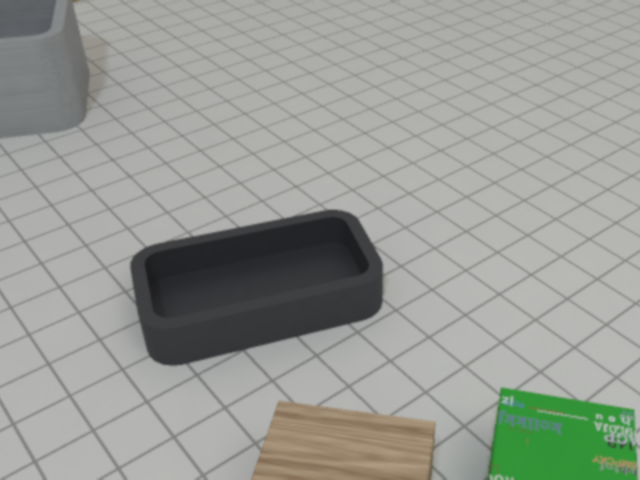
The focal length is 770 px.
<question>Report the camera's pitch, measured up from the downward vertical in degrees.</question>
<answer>52 deg</answer>
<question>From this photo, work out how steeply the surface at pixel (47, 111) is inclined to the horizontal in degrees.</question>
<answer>90 deg</answer>
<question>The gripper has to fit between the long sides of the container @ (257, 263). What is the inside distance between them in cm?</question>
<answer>5.3 centimetres</answer>
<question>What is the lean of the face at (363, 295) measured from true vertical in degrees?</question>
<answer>0 deg</answer>
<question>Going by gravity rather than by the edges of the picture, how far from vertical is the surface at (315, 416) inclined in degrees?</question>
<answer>90 deg</answer>
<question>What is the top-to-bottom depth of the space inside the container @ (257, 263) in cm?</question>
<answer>1.8 centimetres</answer>
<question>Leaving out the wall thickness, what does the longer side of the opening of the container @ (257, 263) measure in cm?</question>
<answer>11.0 centimetres</answer>
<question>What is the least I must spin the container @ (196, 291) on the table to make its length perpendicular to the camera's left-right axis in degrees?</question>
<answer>75 deg</answer>
